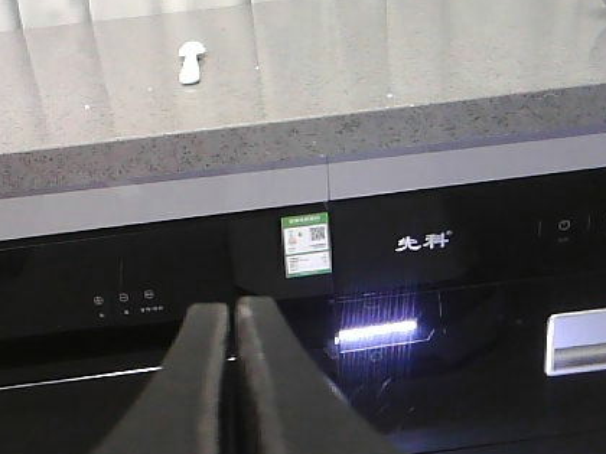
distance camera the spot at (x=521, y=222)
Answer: 71.1 cm
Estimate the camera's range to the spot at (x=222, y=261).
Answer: 68.4 cm
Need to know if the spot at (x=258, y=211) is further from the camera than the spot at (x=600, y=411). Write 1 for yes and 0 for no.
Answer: 0
